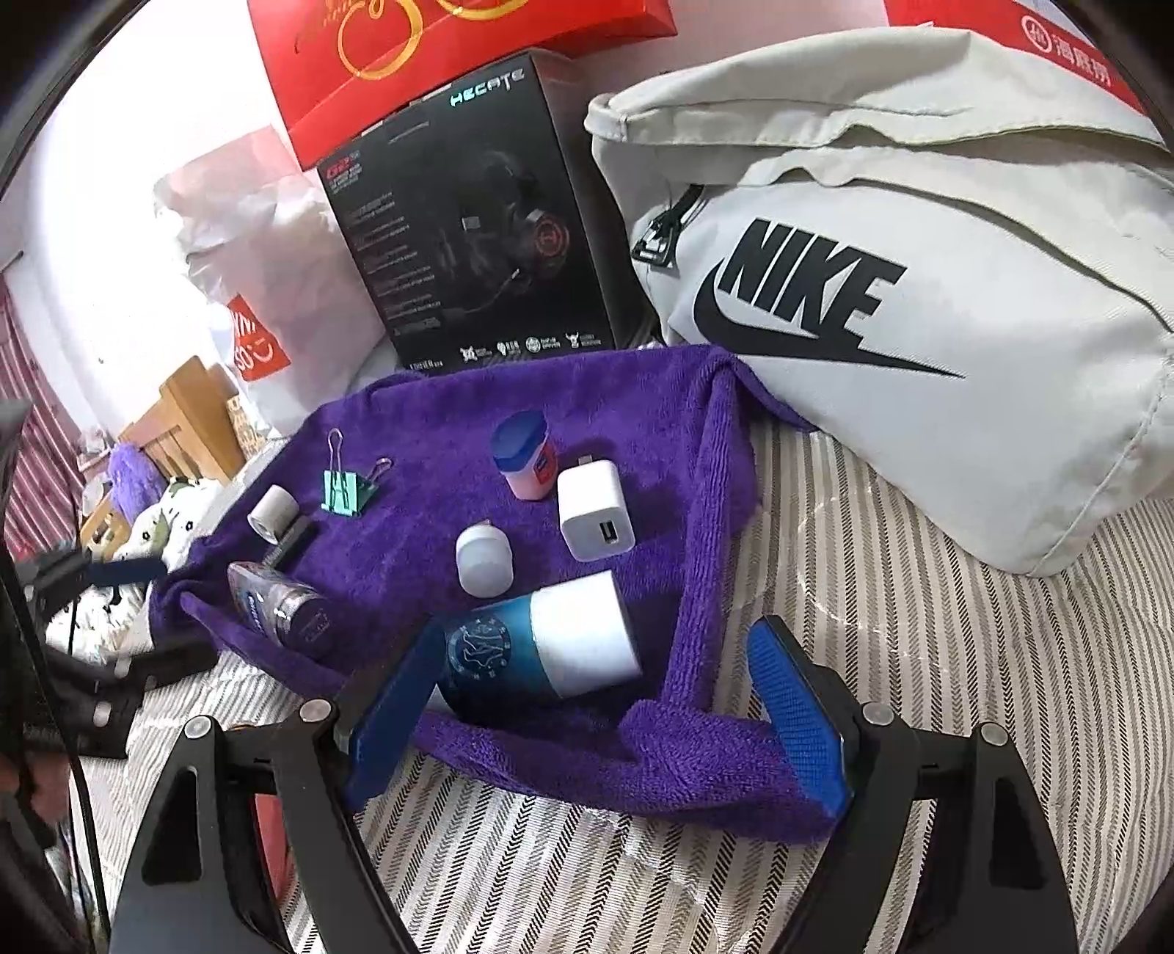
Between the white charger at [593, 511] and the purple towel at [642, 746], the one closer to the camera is the purple towel.
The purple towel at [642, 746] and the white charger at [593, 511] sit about 0.09 meters from each other.
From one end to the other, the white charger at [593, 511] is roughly 0.04 meters.
